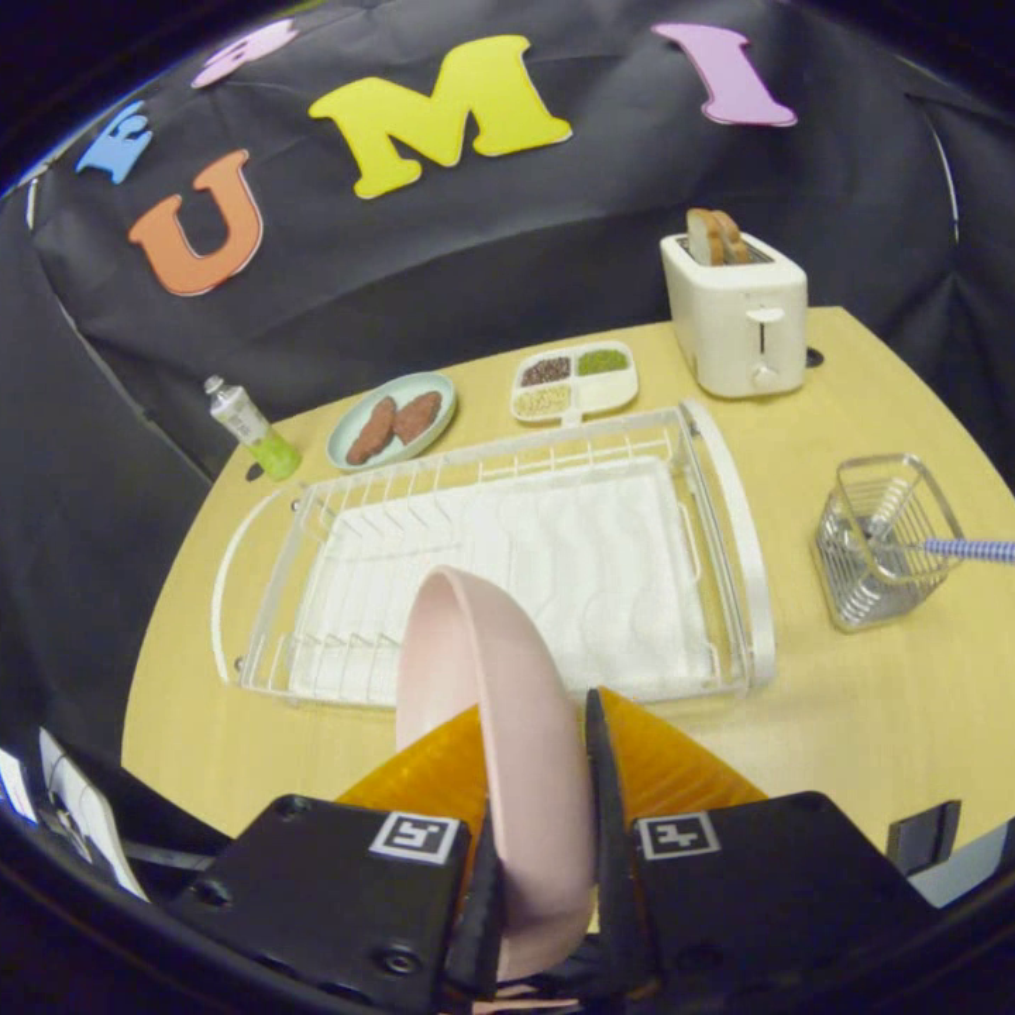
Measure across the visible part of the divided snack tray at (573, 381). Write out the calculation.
Physical size ≈ 16.6 cm
Edges: (510, 397), (638, 374)
Apparent size = √((638 − 510)² + (397 − 374)²) = 130 px
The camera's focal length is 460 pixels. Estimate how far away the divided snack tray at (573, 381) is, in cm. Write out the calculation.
Distance from the camera = focal length × physical size / apparent size = 460 × 16.6 / 130 = 58.7 cm
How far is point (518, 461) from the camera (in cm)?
48.1
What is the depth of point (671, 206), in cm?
50.8
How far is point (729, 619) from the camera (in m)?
0.307
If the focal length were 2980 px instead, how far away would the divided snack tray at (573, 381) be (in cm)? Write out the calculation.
Distance from the camera = focal length × physical size / apparent size = 2980 × 16.6 / 130 = 380.5 cm
